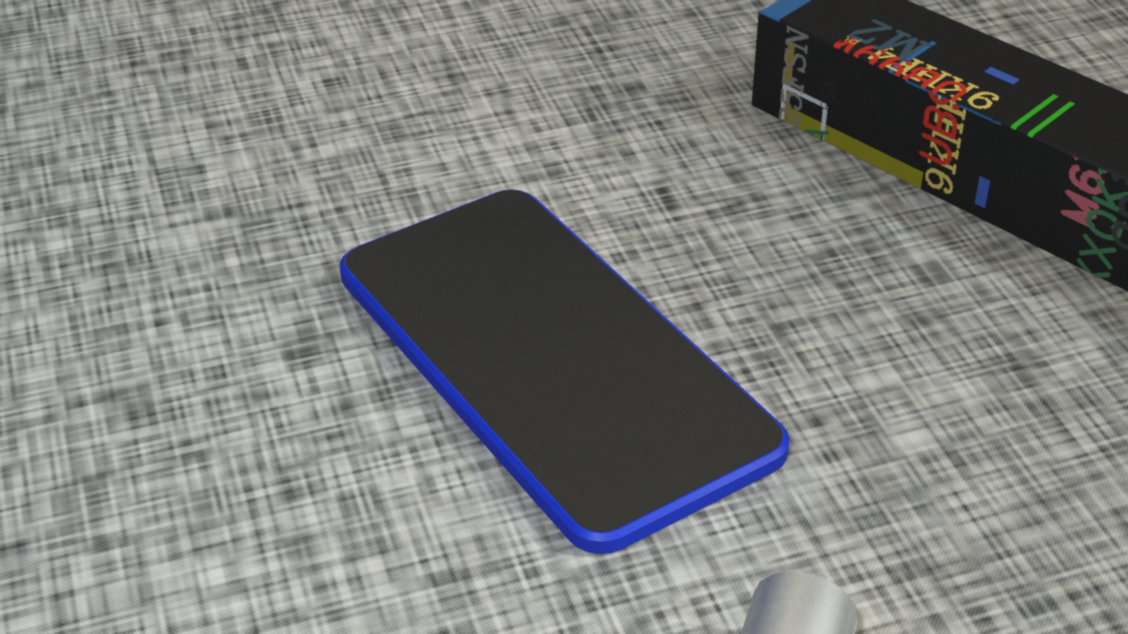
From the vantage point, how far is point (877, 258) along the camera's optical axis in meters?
0.560

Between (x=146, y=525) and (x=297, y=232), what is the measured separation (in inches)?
5.30

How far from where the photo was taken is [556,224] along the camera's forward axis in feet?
1.843

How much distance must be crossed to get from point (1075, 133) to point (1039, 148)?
0.041ft

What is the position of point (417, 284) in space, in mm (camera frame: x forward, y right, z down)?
(539, -46, -10)

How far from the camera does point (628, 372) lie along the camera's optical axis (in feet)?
1.663

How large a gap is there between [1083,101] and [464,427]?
0.754 ft

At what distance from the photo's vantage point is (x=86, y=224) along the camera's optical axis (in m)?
0.578

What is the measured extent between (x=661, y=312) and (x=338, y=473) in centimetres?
11.8

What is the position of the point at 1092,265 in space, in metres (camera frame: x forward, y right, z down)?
(0.551, 0.170, -0.017)

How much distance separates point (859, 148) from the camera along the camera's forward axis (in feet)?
1.966

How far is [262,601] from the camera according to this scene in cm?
45.2

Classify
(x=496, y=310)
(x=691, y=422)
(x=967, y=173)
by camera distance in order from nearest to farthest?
1. (x=691, y=422)
2. (x=496, y=310)
3. (x=967, y=173)

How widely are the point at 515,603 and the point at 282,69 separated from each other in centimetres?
27.8

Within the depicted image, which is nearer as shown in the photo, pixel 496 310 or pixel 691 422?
pixel 691 422

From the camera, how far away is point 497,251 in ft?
1.809

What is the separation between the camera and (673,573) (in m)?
0.459

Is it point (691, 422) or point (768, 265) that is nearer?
point (691, 422)

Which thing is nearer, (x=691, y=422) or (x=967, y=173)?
(x=691, y=422)

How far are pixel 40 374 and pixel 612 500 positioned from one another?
0.602 feet

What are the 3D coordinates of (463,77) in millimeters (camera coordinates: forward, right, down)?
(645, -38, -90)

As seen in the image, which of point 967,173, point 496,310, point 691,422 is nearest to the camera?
point 691,422

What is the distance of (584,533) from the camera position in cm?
46.0
